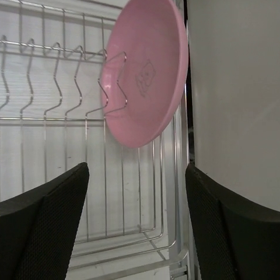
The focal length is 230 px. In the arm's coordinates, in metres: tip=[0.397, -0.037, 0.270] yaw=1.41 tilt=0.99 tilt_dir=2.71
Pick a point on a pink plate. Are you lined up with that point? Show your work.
Pink plate: at (146, 70)
Where the gripper would land if lowered straight down: (84, 159)
Gap right in the image ≈ 0.063 m
Gap up in the image ≈ 0.124 m
Image right, in the arm's axes = (cos(yaw), sin(yaw)) = (cos(1.41), sin(1.41)) = (0.160, 0.987)
Image up, in the arm's axes = (-sin(yaw), cos(yaw)) = (-0.987, 0.160)
Move = gap right × image right + gap up × image up = 0.063 × (0.160, 0.987) + 0.124 × (-0.987, 0.160) = (-0.112, 0.082) m
Goal = tip + move = (0.397, -0.037) + (-0.112, 0.082) = (0.285, 0.045) m
Distance to move = √((-0.112)² + 0.082²) = 0.139 m
Lined up (within 0.02 m)? 0.139 ≥ 0.02, so no
